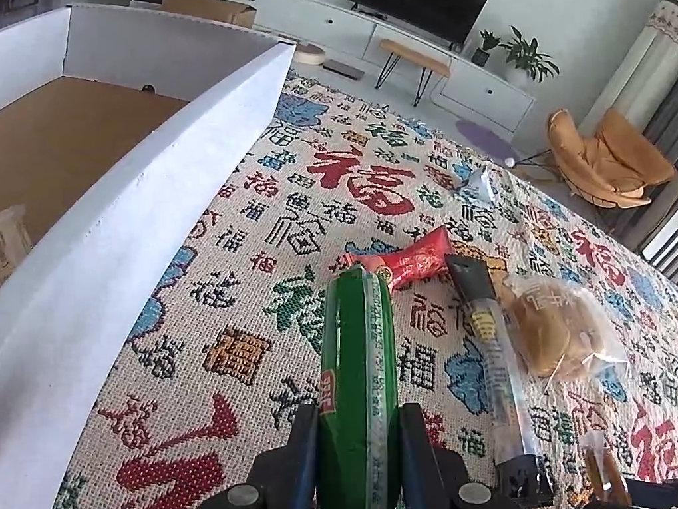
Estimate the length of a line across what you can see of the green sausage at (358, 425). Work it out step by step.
Physical span ~ 2.1 cm
Opposite edges: (319, 424), (397, 426)
Apparent span = sqrt((397 - 319)**2 + (426 - 424)**2) = 78 px
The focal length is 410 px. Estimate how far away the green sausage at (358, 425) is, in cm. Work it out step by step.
Depth = focal length * physical span / apparent span = 410 * 2.1 / 78 = 11.0 cm
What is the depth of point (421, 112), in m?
2.315
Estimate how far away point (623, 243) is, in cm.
229.9
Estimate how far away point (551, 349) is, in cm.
29.4
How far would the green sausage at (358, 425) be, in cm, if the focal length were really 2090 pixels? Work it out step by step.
Depth = focal length * physical span / apparent span = 2090 * 2.1 / 78 = 56.3 cm
